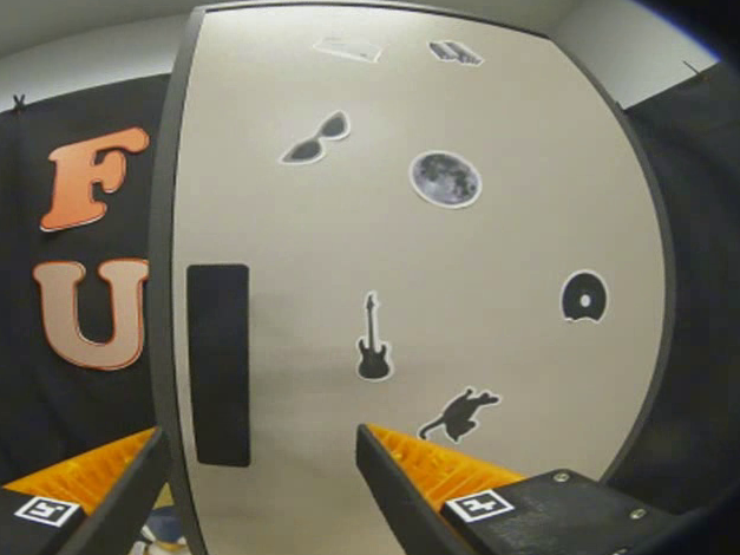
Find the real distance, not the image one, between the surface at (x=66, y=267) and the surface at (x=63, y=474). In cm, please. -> Somewhere around 84.8 centimetres.
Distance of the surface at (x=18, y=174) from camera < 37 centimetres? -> no
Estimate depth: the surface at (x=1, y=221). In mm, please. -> Maybe 623 millimetres.
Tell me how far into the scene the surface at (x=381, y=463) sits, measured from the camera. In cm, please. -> About 12.8 centimetres from the camera.
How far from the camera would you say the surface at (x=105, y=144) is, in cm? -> Around 72.1 centimetres.
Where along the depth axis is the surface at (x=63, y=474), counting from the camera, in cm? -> Somewhere near 7.5 centimetres.
